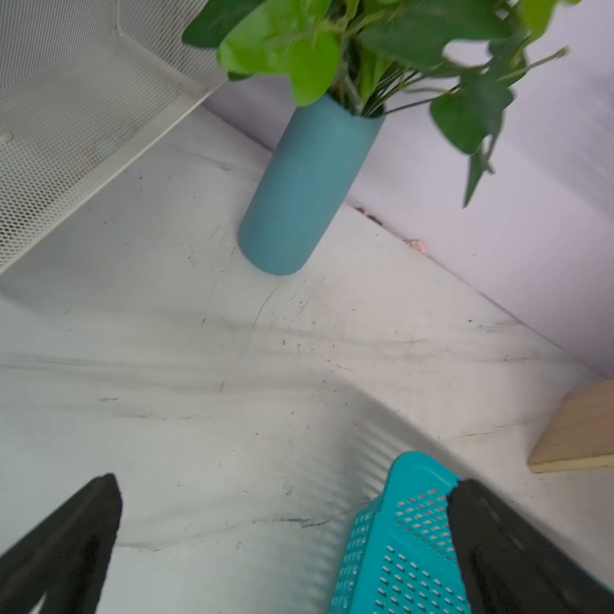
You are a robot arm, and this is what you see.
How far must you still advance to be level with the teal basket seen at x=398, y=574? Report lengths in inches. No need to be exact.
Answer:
5
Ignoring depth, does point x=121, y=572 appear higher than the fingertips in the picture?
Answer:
no
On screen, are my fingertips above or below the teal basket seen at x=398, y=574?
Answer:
above
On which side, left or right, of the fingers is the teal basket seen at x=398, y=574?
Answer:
right
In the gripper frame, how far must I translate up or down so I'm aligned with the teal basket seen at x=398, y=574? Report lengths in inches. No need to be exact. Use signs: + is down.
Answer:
12
